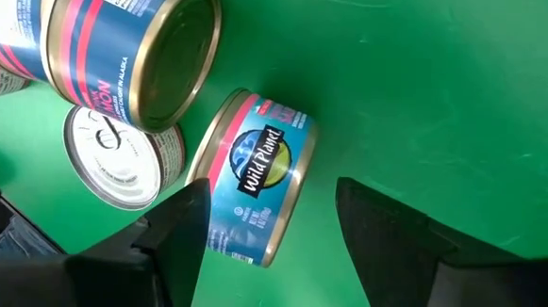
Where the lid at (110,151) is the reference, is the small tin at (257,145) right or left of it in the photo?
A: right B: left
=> A: right
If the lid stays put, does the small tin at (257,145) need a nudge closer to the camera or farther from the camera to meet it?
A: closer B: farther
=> B: farther
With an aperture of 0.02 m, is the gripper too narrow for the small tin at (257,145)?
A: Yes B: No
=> A: Yes
